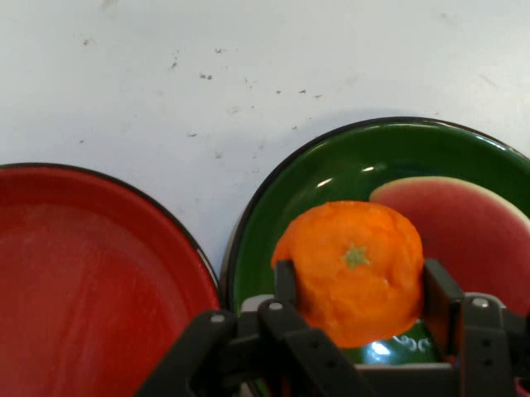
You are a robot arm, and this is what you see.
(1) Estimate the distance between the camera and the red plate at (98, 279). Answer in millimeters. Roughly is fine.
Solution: About 318 mm.
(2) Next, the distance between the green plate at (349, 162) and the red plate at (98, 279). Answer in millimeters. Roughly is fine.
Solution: About 178 mm.
